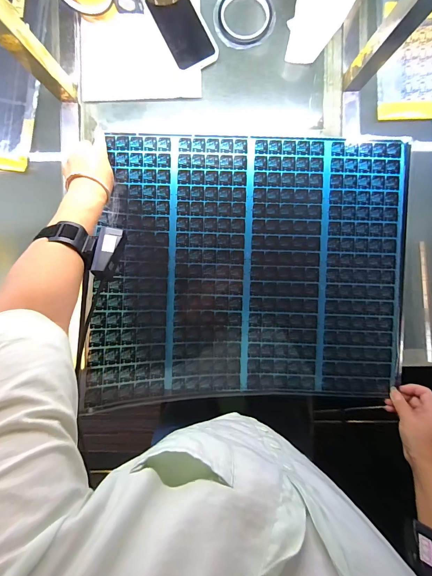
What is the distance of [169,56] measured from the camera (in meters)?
0.437

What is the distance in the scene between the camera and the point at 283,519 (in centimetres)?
24.2

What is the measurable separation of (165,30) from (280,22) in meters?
0.202

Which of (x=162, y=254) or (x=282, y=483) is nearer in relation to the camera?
(x=282, y=483)

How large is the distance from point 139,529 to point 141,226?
1.321ft

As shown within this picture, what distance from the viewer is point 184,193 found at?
1.586ft

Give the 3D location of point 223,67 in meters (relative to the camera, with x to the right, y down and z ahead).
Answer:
(0.013, -0.393, 0.449)

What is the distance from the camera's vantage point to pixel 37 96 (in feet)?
1.492

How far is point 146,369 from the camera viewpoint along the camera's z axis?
485mm

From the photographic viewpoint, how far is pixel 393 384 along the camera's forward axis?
0.540 metres

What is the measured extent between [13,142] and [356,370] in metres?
0.760

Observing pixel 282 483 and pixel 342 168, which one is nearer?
pixel 282 483

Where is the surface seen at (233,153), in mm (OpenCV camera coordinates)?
(32, -244, 472)

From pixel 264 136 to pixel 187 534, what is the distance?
1.701 ft

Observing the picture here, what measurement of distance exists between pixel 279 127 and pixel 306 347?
40.5 centimetres

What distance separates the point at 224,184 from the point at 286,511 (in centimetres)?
43.6

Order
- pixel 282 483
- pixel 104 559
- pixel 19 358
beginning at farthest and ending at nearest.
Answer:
pixel 282 483, pixel 19 358, pixel 104 559

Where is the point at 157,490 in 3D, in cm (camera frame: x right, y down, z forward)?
(-4.5, 15.2, 23.4)

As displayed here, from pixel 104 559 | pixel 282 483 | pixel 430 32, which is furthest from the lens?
pixel 430 32

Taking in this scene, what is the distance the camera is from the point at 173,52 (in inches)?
17.12

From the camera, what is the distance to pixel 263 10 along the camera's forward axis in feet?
1.402

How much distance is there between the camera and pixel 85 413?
43.2 centimetres

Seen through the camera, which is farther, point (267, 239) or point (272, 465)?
point (267, 239)
